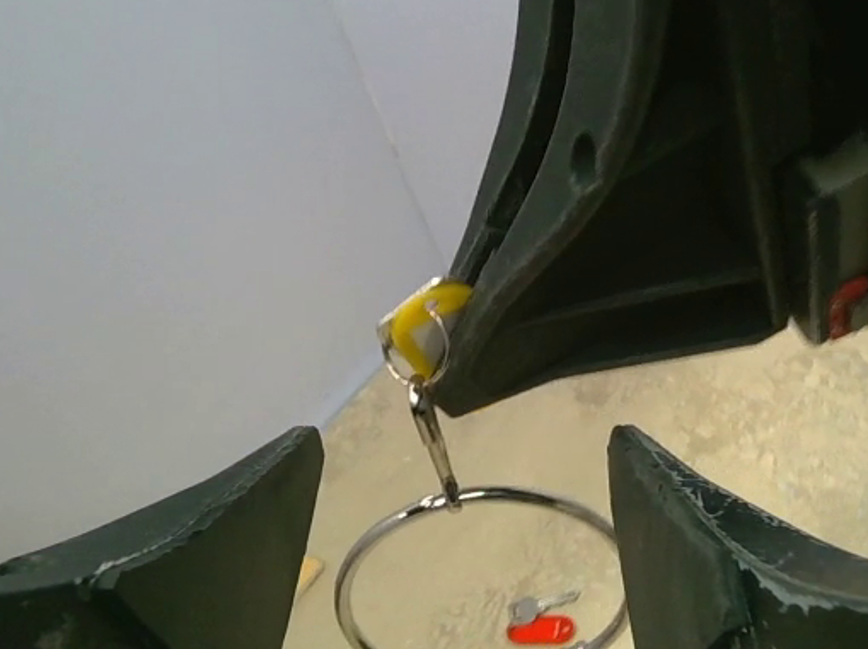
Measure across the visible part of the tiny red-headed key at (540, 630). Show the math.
True span ≈ 4.9 cm
Opposite edges: (507, 630), (575, 630)
Apparent span = 575 - 507 = 68 px
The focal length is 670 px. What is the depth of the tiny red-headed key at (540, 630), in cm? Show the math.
Depth = focal length × true span / apparent span = 670 × 4.9 / 68 = 48.3 cm
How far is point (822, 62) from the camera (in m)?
0.090
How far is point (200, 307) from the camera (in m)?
0.676
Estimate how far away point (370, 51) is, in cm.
81.1
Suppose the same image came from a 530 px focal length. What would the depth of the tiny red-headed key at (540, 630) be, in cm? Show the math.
Depth = focal length × true span / apparent span = 530 × 4.9 / 68 = 38.2 cm
